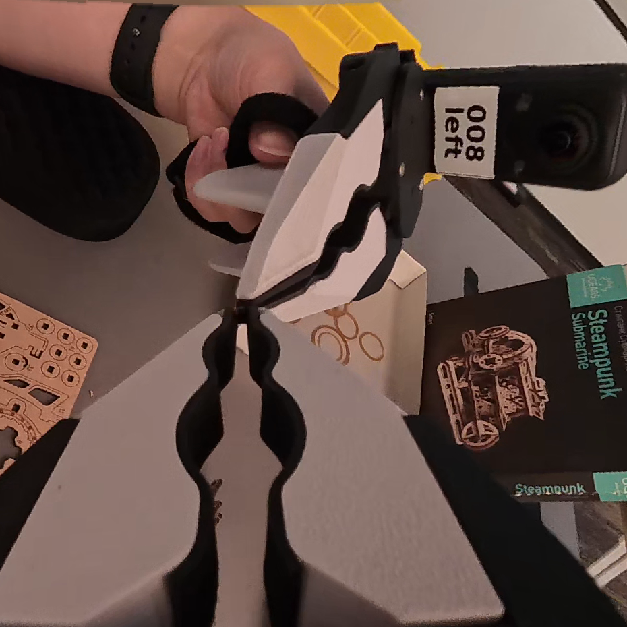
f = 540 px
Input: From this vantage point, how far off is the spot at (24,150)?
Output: 0.326m.
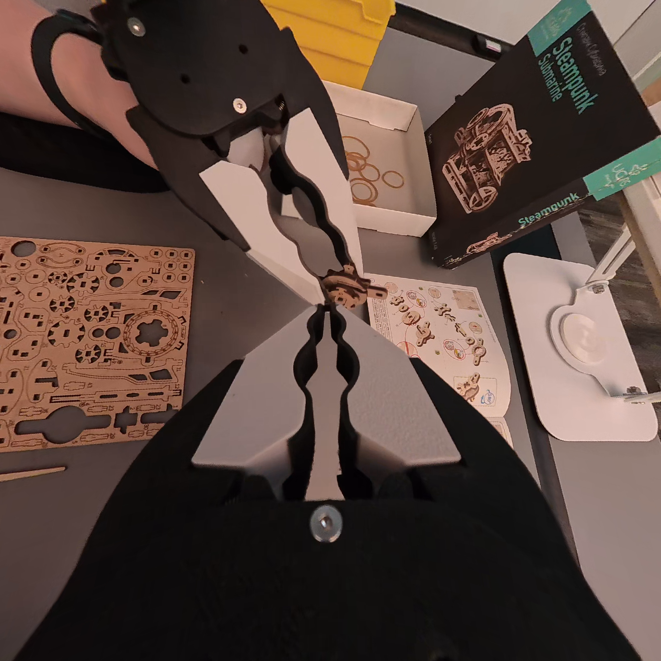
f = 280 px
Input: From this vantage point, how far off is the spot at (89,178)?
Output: 0.252m.
